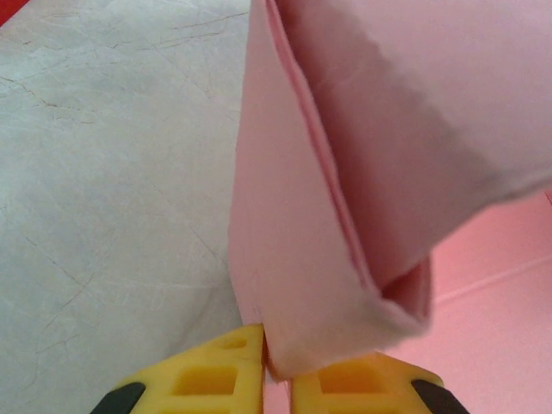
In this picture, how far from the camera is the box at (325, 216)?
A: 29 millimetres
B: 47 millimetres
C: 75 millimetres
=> B
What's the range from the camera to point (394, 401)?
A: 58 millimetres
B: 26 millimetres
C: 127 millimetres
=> A
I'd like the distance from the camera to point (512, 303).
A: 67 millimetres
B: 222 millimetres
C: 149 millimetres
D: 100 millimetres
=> C
